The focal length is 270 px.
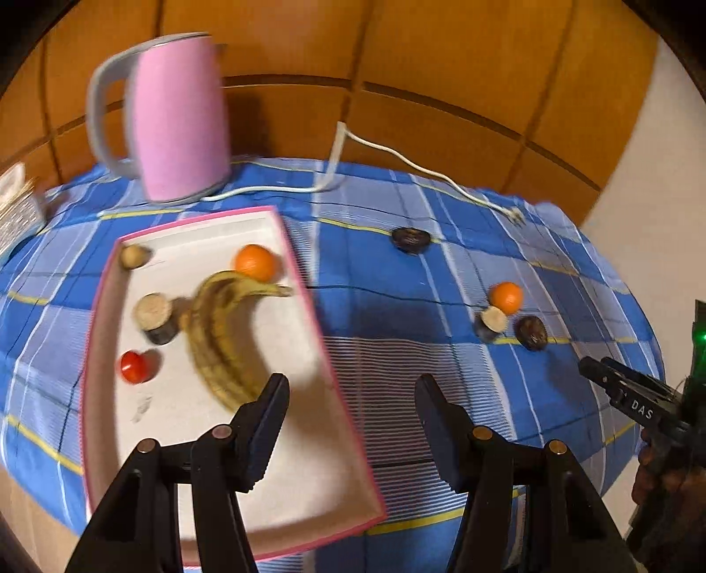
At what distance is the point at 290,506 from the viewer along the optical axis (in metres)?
0.134

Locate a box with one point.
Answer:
[18, 212]

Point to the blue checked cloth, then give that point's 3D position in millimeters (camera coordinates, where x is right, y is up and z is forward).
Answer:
(375,326), at (22, -17, 237)

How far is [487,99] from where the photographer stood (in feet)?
1.192

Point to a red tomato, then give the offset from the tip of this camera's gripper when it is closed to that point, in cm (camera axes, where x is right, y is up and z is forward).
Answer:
(133,366), offset (-15.7, -0.8, 1.6)

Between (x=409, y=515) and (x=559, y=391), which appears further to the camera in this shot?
(x=559, y=391)

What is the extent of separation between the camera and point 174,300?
8.32 inches

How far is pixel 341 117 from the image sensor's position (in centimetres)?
40.7

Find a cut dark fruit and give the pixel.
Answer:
[155,315]

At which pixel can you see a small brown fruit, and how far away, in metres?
(133,256), 0.214 metres

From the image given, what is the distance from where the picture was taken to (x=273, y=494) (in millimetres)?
136

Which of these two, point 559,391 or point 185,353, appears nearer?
point 185,353

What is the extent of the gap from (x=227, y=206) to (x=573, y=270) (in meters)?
0.627

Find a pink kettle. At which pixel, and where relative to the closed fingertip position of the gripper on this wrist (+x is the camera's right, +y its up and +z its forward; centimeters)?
(177, 119), offset (-20.6, 25.8, 8.3)

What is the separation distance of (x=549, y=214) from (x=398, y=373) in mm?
656

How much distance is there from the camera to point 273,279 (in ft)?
0.785

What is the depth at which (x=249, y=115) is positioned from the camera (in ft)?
1.237

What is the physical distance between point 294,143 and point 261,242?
0.953ft

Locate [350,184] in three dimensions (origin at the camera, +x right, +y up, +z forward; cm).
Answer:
(-0.1, 19.3, 39.9)

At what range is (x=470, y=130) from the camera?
0.423 m

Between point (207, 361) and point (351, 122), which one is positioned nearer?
point (207, 361)

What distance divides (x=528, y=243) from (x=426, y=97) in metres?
0.336

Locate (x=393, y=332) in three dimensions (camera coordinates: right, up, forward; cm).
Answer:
(3.7, -2.2, 23.7)
